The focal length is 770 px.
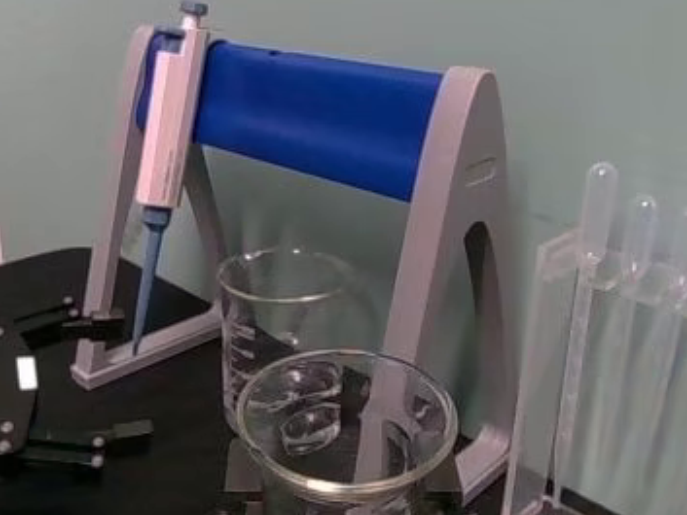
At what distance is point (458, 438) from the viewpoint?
562 mm

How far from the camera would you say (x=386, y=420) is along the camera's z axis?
0.547 feet

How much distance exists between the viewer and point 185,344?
0.658m

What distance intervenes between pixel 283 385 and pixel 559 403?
31.7 cm

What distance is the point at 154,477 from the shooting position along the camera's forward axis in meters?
0.498

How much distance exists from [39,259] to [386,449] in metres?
0.736

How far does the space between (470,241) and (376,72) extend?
10.8 centimetres

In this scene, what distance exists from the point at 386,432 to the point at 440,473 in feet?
0.063

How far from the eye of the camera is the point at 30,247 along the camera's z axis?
1007 millimetres

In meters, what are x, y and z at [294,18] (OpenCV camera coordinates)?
(-0.037, -0.182, 0.574)

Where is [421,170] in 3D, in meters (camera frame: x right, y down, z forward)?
(0.039, -0.045, 0.389)

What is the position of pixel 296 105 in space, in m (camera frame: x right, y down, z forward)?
(-0.028, -0.091, 0.455)

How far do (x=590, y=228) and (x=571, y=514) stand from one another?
0.620 ft

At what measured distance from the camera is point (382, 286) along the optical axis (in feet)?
1.922

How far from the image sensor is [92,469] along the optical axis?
0.353 meters

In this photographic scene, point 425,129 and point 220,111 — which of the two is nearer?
point 425,129

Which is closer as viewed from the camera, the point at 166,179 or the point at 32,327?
the point at 32,327

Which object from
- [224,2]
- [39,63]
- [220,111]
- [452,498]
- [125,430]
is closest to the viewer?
[452,498]

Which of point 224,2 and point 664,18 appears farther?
point 224,2

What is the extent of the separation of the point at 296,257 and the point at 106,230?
0.471 feet

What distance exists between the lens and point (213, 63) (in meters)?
0.501

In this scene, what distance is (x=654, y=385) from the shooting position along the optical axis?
449mm

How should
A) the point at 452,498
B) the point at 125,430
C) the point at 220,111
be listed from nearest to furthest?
the point at 452,498 < the point at 125,430 < the point at 220,111
